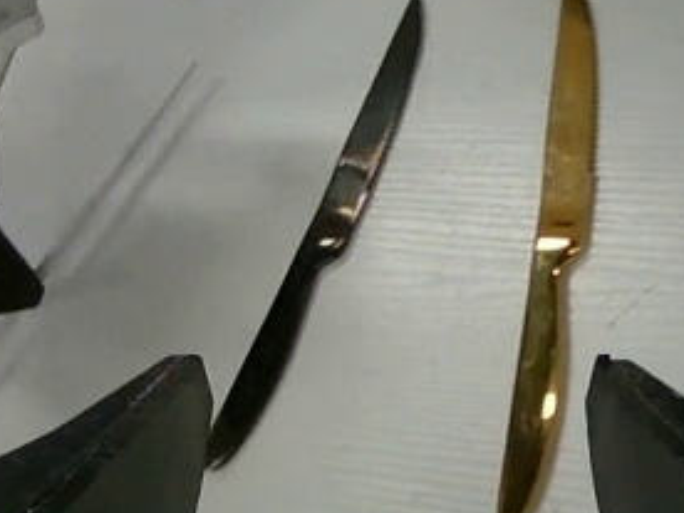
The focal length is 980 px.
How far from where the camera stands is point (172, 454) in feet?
0.43

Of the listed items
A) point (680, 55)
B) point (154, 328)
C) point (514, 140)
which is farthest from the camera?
point (154, 328)

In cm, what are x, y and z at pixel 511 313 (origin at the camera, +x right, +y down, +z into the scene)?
(6.4, 2.1, 36.3)

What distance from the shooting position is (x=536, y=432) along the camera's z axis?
0.35 meters

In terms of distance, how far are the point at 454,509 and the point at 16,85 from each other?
1.059 ft

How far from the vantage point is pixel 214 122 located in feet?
1.48

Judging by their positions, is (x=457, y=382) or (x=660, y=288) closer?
(x=660, y=288)

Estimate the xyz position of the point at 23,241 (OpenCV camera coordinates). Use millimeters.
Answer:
(-157, -8, 490)

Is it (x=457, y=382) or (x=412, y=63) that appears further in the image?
(x=412, y=63)

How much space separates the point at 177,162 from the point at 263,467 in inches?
5.82

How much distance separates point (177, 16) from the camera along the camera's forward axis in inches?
18.77

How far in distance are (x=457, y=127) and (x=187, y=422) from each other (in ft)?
0.88

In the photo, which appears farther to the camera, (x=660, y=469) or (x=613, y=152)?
(x=613, y=152)

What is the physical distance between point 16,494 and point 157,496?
0.03 meters

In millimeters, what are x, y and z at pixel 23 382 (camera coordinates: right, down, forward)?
(-149, 59, 468)

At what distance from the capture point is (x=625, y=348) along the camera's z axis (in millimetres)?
341

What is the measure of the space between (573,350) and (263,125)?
0.17 m

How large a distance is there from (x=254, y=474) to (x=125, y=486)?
0.966 feet

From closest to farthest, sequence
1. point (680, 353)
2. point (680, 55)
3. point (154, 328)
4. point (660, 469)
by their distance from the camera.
point (660, 469)
point (680, 353)
point (680, 55)
point (154, 328)

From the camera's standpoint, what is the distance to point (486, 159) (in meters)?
0.38

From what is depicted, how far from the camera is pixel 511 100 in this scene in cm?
38.3

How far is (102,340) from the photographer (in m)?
0.45

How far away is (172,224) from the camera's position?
448 mm
